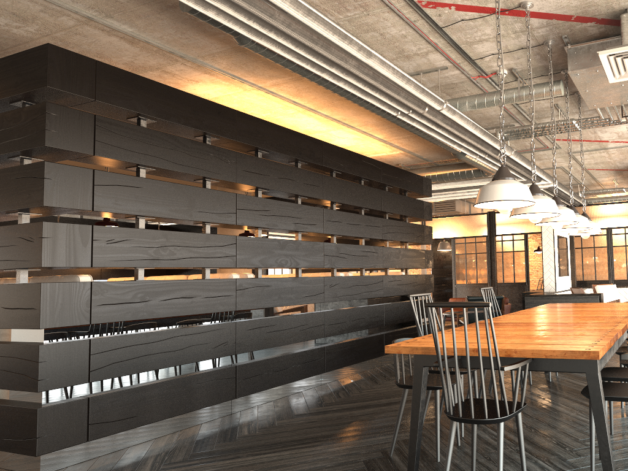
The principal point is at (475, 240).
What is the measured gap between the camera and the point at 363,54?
3.55 m

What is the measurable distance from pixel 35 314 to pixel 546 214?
3.37 meters

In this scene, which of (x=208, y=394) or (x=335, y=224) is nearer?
(x=208, y=394)

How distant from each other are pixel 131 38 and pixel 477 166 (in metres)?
4.45

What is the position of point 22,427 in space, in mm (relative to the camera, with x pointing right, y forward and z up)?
(-2826, 3184, -1164)

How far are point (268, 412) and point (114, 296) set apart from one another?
1.64 meters

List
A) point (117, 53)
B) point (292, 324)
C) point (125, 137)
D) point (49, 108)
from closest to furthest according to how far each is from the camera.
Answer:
point (49, 108) → point (125, 137) → point (117, 53) → point (292, 324)

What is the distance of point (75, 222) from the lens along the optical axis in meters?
8.66

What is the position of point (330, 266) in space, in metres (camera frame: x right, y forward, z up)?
(-1.66, 5.82, -0.29)

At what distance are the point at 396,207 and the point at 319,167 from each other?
1569 millimetres

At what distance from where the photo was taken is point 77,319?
11.1ft

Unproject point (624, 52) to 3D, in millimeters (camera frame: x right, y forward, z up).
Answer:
(1075, 3717, 1371)

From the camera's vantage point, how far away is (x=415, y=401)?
116 inches

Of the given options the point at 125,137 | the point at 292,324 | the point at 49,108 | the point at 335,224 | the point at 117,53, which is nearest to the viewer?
the point at 49,108

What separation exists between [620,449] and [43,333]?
3.76 m

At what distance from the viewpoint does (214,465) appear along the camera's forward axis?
326 centimetres

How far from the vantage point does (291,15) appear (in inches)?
123

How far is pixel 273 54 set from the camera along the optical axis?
370 cm

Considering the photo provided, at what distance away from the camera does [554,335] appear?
2980mm

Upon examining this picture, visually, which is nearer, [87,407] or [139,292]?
[87,407]

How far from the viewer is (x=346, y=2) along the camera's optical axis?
3583 mm

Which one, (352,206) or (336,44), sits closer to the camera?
(336,44)

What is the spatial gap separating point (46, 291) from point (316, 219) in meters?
2.65
